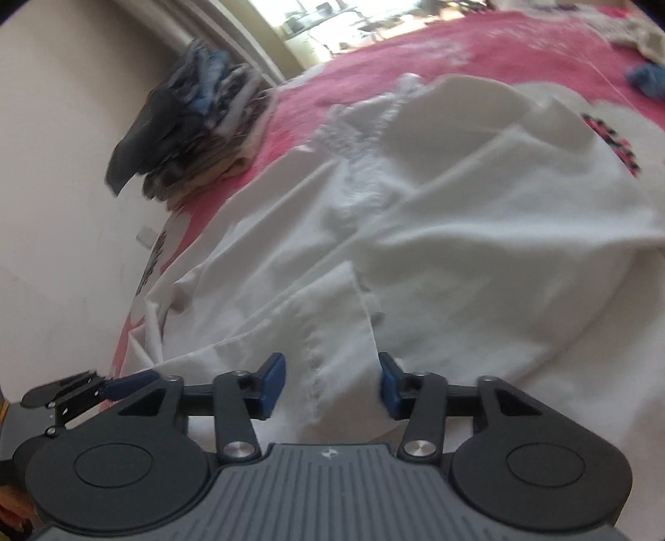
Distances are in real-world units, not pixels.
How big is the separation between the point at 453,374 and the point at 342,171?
22.0 cm

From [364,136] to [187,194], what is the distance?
33.2 centimetres

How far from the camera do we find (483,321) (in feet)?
0.470

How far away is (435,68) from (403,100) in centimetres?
12.3

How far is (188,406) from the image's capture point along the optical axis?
8.1 centimetres

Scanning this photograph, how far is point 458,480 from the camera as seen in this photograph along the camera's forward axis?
4.6 centimetres

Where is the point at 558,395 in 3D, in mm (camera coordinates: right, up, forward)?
(103, -50, 106)

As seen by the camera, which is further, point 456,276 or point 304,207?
point 304,207

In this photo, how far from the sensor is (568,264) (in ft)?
0.394

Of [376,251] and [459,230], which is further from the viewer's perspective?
[376,251]

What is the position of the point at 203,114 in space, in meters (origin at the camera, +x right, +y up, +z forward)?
(-0.175, 0.236, 0.355)

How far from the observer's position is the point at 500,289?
14.1 centimetres

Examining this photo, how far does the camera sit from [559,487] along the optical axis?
3.8 cm

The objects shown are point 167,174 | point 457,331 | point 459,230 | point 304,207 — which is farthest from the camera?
point 167,174

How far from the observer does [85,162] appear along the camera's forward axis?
86.7 cm

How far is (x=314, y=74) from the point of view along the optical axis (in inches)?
20.44

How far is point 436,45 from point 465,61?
99 mm

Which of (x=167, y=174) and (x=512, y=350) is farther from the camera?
(x=167, y=174)

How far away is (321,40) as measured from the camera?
5.256 ft

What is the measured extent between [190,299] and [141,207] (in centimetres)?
109.1

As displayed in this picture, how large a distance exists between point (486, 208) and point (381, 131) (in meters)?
0.158

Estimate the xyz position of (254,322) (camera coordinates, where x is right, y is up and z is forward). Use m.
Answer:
(-0.059, -0.028, 0.234)

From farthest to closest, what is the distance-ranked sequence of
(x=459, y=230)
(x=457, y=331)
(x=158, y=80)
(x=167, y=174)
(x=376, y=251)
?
(x=158, y=80) → (x=167, y=174) → (x=376, y=251) → (x=459, y=230) → (x=457, y=331)
